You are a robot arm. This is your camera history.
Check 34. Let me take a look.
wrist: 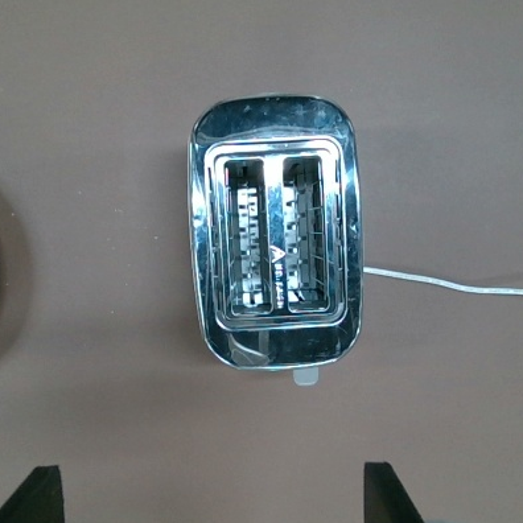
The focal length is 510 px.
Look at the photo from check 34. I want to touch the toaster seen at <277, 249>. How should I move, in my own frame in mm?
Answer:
right 41 / up 59 / forward 306
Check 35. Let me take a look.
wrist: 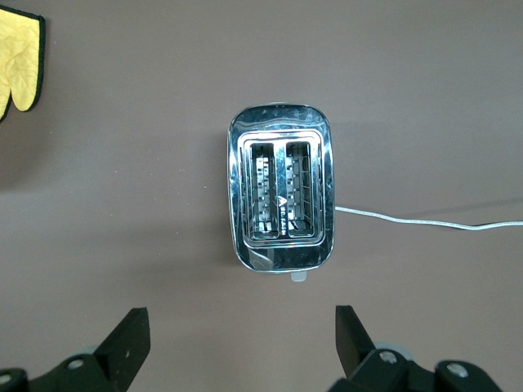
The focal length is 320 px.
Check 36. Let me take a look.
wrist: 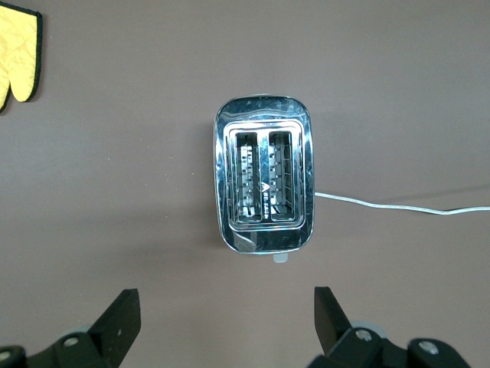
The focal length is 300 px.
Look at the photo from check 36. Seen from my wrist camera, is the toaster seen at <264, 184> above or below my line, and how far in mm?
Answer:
up 26
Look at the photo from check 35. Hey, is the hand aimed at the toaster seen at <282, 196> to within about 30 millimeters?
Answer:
no
